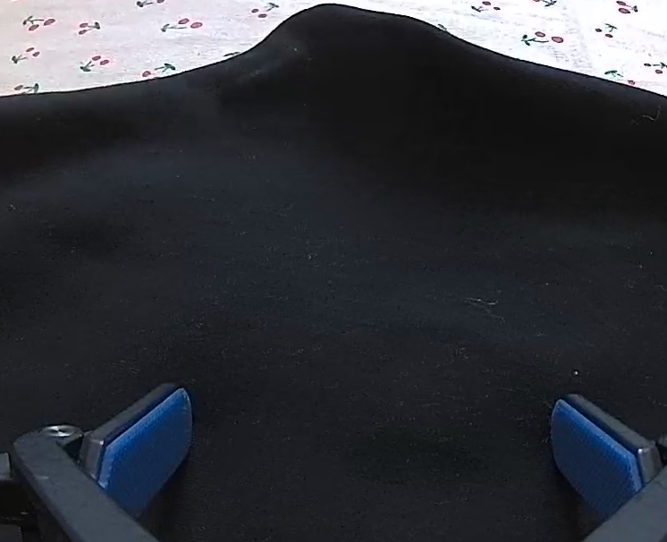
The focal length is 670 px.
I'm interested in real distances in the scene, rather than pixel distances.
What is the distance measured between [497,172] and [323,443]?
9.6cm

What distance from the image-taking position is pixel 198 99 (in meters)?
0.212

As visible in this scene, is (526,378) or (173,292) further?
(173,292)

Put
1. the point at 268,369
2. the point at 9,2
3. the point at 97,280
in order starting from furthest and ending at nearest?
1. the point at 9,2
2. the point at 97,280
3. the point at 268,369

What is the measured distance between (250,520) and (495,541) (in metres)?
0.051

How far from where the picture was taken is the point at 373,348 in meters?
0.153

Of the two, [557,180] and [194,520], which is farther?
[557,180]

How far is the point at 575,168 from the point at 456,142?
0.120 ft

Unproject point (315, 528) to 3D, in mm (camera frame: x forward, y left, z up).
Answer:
(130, 4, -53)

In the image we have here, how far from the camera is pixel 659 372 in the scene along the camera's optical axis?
0.471 ft

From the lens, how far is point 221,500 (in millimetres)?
134

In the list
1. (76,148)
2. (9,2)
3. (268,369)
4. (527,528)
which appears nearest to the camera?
(527,528)

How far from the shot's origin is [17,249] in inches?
6.85

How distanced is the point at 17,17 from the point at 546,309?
270 mm

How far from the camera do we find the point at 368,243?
18.0cm

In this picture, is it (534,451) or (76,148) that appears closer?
(534,451)

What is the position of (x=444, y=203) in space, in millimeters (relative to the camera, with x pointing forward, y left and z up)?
(187, -32, 19)

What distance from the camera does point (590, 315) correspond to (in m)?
0.155

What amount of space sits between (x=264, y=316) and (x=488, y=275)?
5.7 cm

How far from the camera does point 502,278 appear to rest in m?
0.164

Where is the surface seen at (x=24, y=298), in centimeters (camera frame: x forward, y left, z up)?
(16.7, 8.4, -0.8)

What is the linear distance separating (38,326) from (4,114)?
77mm

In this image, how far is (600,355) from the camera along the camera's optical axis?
0.148 m
